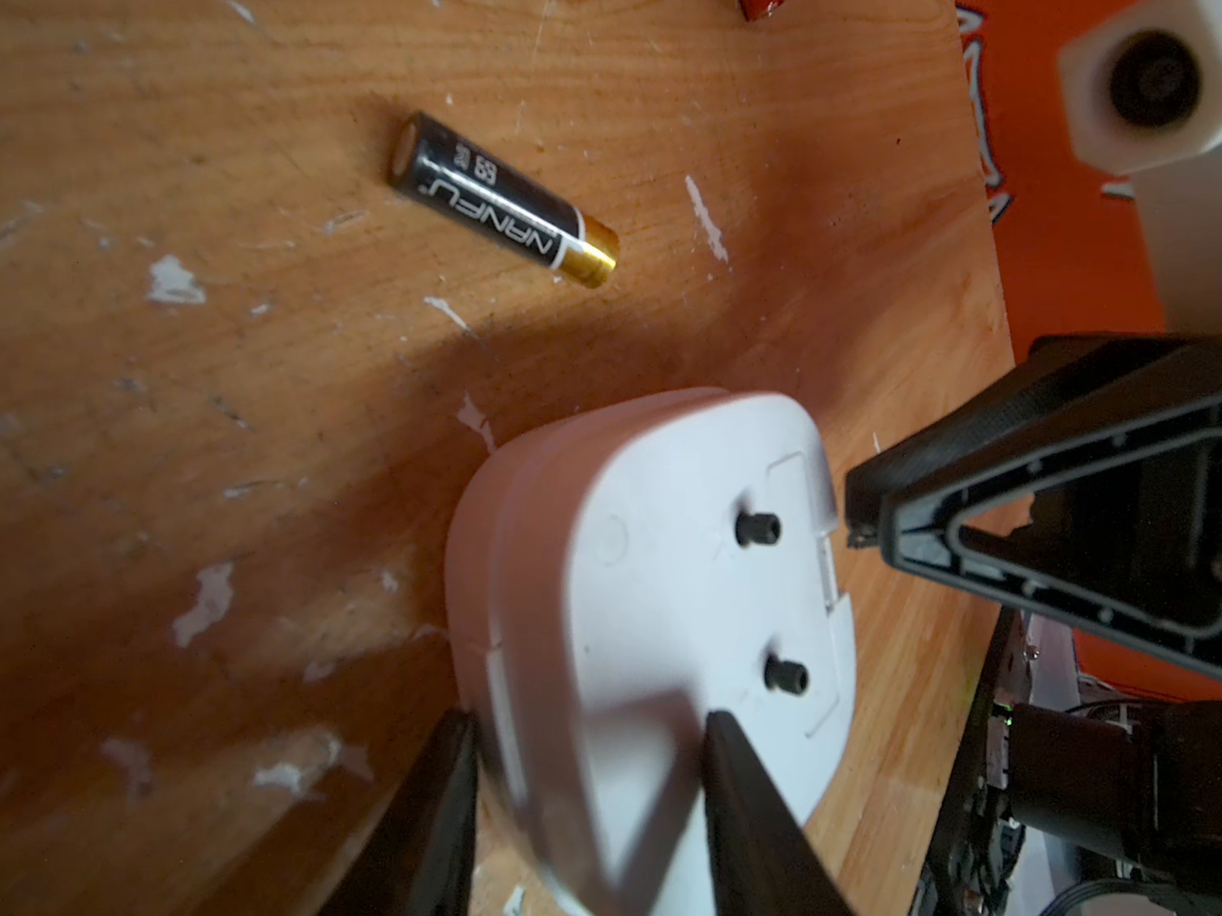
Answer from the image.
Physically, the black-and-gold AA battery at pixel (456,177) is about 4.9 centimetres in length.
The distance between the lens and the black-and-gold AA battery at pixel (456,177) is 9.9 centimetres.
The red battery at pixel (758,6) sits 19.0 centimetres from the camera.
